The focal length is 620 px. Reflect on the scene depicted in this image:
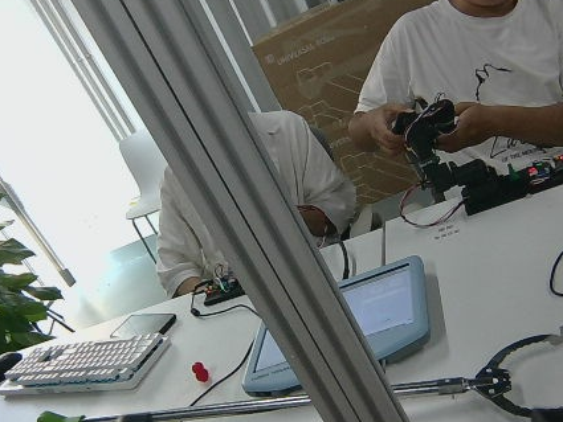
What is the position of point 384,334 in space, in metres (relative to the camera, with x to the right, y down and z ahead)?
(0.145, 0.173, 0.865)

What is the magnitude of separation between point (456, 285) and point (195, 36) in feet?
2.20

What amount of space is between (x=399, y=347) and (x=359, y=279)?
0.20 meters

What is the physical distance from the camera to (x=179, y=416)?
0.87 metres

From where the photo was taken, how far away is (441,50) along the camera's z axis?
1.43m

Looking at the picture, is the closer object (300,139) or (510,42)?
(510,42)

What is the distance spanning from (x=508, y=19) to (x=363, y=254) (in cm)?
67.1

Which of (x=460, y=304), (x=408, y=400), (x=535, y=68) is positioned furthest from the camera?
(x=535, y=68)

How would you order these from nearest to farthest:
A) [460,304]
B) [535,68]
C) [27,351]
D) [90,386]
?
[460,304] → [90,386] → [535,68] → [27,351]

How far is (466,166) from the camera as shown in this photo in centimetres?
109.3

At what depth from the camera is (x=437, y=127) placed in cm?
113.5

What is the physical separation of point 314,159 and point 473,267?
27.52 inches

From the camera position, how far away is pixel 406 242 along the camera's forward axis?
1.12 meters

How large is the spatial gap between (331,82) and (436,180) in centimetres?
185.0

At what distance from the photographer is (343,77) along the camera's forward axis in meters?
2.86

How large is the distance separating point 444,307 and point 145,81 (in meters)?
0.64

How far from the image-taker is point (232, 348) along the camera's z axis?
1.09m

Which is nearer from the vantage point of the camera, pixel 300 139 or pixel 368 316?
pixel 368 316

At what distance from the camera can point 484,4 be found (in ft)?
4.48

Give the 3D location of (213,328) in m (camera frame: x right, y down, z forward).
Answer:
(-0.128, 0.224, 1.179)

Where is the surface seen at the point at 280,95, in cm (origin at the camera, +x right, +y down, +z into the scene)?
(-0.6, -54.8, 292.2)

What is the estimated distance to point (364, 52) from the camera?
280.7 cm

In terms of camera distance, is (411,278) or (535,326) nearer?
(535,326)
